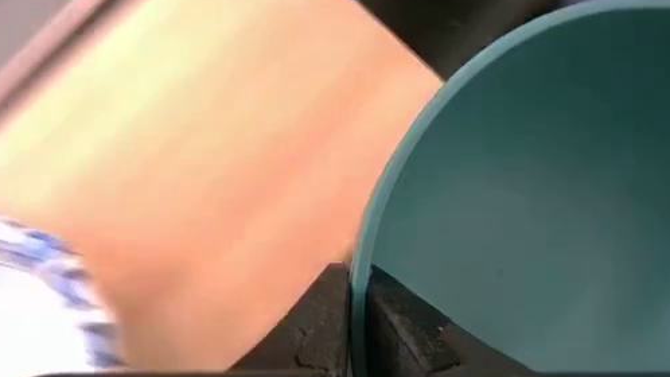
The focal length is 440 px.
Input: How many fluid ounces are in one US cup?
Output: One US cup holds 8 US fluid ounces.
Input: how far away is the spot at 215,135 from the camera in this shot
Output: The camera sees the spot at 215,135 at a depth of 9.1 inches.
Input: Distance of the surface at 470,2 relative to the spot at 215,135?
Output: Measured point to point, the spot at 215,135 and the surface at 470,2 are 7.9 inches apart.
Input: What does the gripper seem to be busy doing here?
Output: Gripping a round item's rim
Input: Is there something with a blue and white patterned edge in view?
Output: Yes, at the lower left
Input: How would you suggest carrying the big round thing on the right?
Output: Hold its rim firmly and keep it level
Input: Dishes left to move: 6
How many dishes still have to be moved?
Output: There are 6 dishes left to move.
